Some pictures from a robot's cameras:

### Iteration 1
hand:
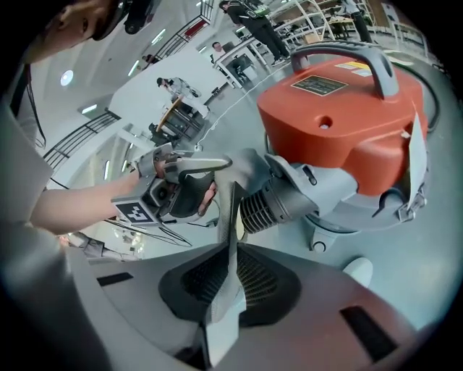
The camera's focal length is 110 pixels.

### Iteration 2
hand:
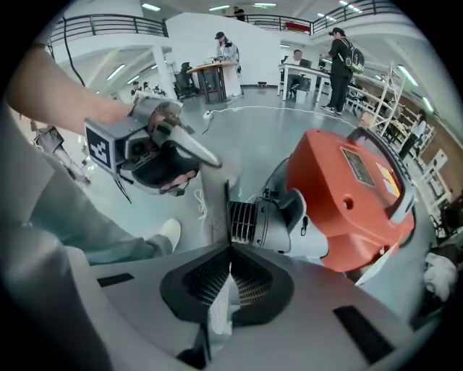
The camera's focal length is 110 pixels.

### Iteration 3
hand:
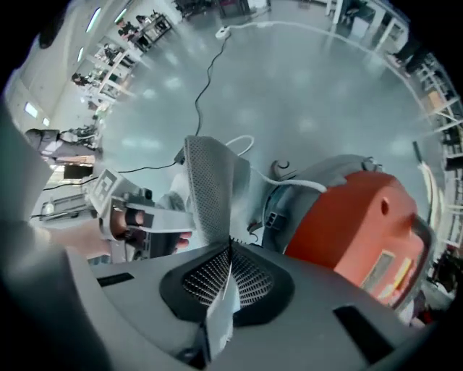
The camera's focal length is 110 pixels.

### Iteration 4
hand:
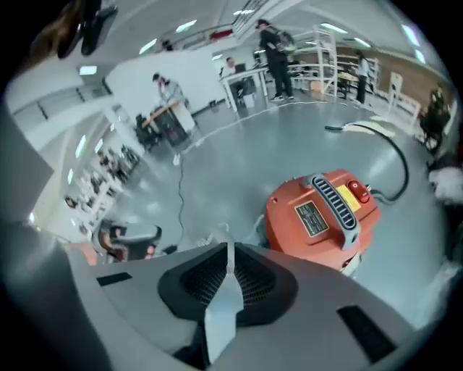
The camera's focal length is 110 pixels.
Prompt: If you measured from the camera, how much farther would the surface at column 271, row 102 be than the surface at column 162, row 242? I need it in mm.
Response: Close to 1040 mm.

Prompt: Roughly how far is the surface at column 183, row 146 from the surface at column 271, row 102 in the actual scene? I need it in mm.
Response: roughly 1950 mm

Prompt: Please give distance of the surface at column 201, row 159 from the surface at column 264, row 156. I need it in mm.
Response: roughly 780 mm

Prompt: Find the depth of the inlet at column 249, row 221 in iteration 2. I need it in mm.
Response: The camera is 112 mm from the inlet at column 249, row 221 in iteration 2.

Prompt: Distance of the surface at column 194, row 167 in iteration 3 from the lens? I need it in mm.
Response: 96 mm from the camera.

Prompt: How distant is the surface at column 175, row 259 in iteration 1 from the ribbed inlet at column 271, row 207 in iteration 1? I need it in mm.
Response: Roughly 94 mm in a straight line.

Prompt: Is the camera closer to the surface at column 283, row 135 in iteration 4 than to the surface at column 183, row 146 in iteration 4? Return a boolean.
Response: True

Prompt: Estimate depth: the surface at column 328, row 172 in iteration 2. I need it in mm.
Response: It's about 81 mm away.

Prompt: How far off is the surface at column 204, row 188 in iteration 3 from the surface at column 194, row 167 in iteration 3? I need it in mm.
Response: approx 21 mm

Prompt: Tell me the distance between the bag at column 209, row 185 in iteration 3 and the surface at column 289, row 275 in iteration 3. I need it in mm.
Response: They're about 92 mm apart.

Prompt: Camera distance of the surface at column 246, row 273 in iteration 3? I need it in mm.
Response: About 81 mm.

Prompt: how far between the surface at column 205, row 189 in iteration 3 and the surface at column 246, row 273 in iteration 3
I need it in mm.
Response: The distance is about 84 mm.

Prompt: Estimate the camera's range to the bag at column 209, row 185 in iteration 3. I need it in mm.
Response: 102 mm, roughly.

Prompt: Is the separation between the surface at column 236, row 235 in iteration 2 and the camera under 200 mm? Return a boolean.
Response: True

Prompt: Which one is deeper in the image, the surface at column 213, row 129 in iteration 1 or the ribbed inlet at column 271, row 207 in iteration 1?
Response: It's the surface at column 213, row 129 in iteration 1.

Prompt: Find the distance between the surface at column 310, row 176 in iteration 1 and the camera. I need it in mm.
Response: The depth is 87 mm.

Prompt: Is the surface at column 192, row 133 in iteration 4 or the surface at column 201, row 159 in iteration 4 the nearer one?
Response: I'd say the surface at column 201, row 159 in iteration 4.

